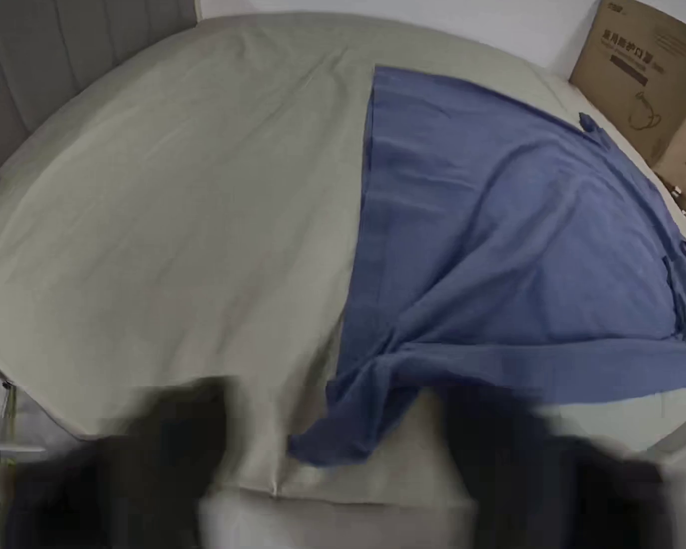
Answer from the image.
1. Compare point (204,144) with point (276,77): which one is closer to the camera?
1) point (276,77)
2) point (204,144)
2)
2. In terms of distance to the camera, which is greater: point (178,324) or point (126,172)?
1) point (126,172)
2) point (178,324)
1)
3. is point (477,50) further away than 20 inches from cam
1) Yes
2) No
1)
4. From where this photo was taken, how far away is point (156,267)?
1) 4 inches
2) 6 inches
2)
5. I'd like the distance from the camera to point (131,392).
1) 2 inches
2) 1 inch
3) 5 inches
3)
